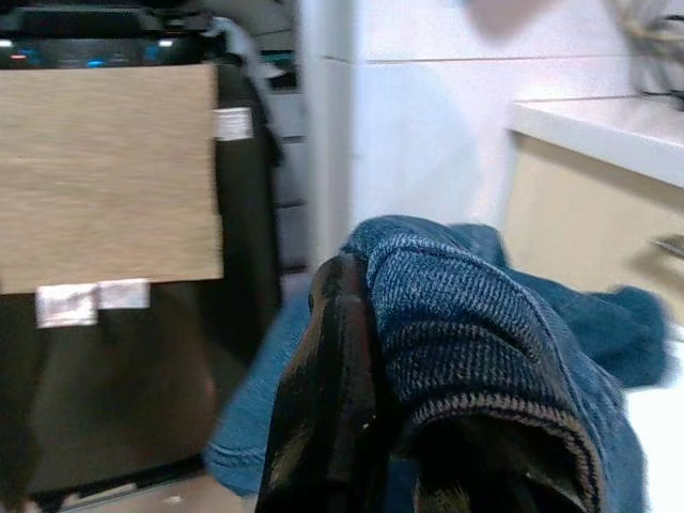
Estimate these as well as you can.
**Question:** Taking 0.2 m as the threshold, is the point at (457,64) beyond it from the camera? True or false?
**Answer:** true

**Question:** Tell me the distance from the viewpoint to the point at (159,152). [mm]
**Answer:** Looks like 541 mm.

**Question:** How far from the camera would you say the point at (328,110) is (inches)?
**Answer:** Looks like 21.5 in.

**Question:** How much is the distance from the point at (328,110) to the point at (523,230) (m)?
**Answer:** The distance is about 0.296 m.

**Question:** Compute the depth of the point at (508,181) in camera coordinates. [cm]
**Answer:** Depth: 57.2 cm.

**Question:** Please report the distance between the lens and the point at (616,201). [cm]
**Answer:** 44.0 cm or so.

